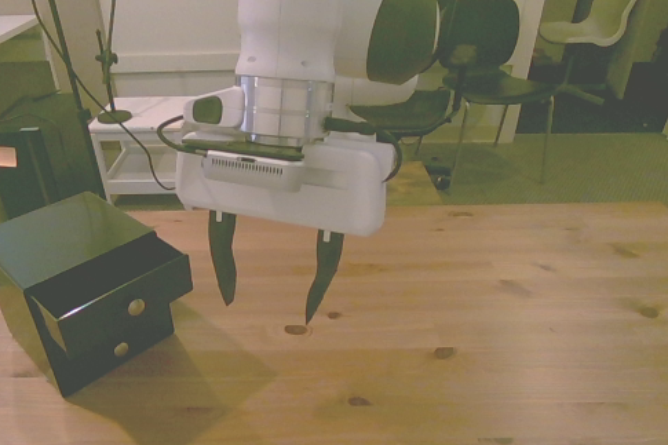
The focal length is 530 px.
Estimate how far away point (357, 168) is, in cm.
44.4
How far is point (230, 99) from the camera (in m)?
0.451
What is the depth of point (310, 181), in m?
0.466
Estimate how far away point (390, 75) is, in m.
0.498
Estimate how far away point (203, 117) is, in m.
0.470
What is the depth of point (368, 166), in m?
0.441
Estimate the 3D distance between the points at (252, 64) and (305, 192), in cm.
11.5
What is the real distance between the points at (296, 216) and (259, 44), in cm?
14.7
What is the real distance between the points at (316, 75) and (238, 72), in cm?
6.6
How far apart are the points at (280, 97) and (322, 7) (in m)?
0.074
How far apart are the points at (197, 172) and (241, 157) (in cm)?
4.8
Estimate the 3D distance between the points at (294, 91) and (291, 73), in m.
0.014
